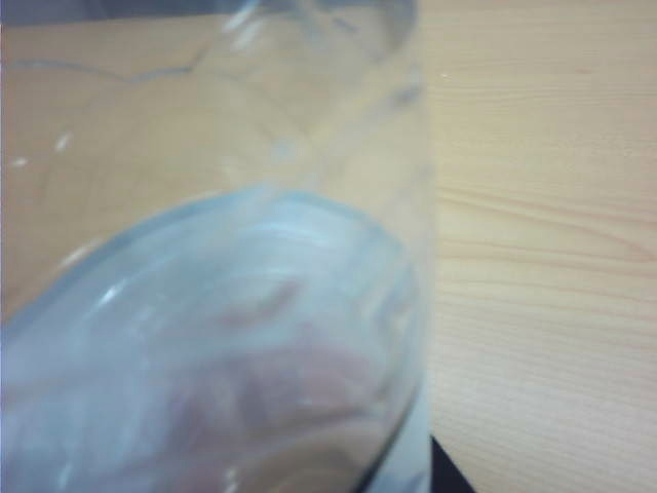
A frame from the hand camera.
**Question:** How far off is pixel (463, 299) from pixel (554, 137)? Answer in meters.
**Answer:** 0.144 meters

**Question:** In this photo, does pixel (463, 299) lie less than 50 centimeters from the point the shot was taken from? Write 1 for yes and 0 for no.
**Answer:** 1

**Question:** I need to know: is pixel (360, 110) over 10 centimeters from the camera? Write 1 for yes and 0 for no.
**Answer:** 1

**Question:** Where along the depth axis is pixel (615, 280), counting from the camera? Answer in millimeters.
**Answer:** 208 millimeters

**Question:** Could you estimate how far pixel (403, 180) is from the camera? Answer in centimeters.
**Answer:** 28.4 centimeters

